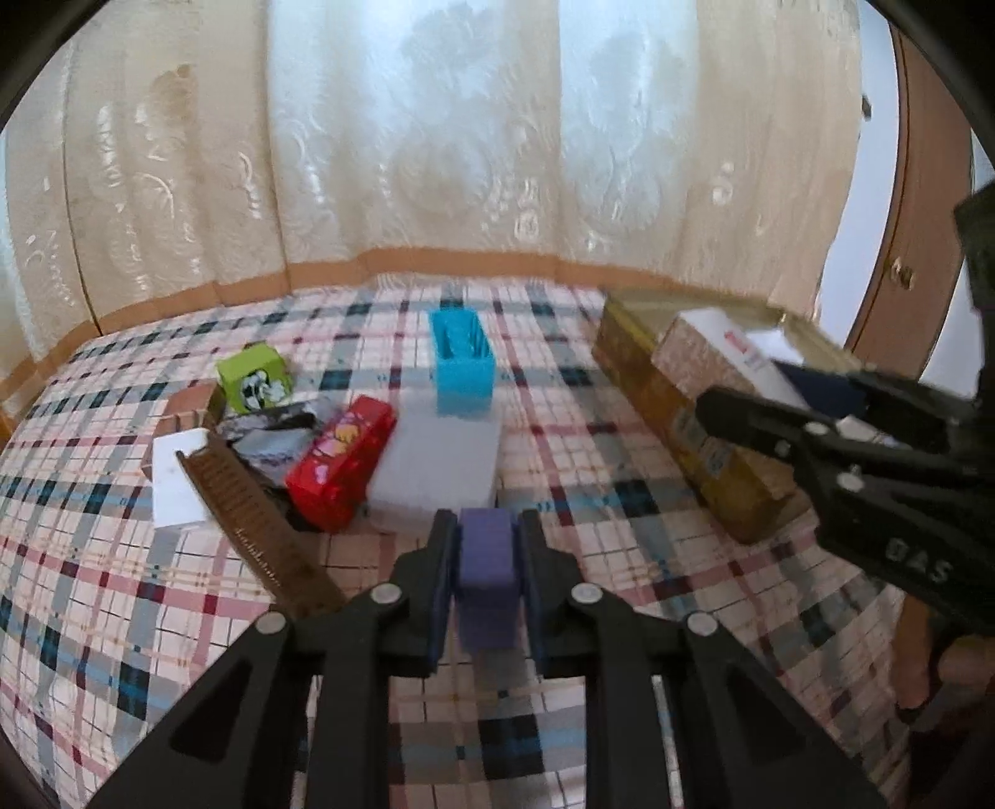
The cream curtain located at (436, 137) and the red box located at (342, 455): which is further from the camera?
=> The cream curtain.
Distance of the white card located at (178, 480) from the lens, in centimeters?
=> Approximately 13.4 centimeters.
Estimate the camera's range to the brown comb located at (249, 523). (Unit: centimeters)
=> Approximately 12.7 centimeters.
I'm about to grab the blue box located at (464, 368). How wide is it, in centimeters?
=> Approximately 3.2 centimeters.
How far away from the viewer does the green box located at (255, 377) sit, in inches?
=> Approximately 7.8 inches.
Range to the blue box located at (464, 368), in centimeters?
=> Approximately 19.7 centimeters.
